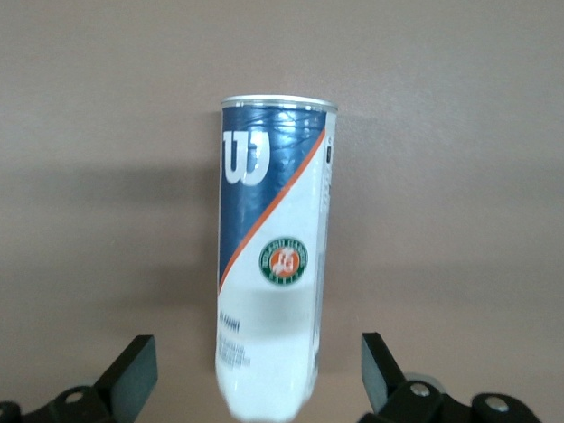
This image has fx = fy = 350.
deeper of the slim white-and-blue tennis can at [272, 267] and the spot at pixel [465, 333] ... the spot at pixel [465, 333]
deeper of the spot at pixel [420, 43] and the spot at pixel [92, 352] ... the spot at pixel [92, 352]
deeper of the spot at pixel [517, 334] and the spot at pixel [411, 41] ... the spot at pixel [517, 334]
range the spot at pixel [465, 333] to the slim white-and-blue tennis can at [272, 267] ... 7.8 inches
3D distance between the spot at pixel [420, 43] and the spot at pixel [43, 261] ... 13.4 inches
the spot at pixel [43, 261] observed depth ... 11.2 inches
distance from camera to the spot at pixel [70, 89] ... 10.3 inches
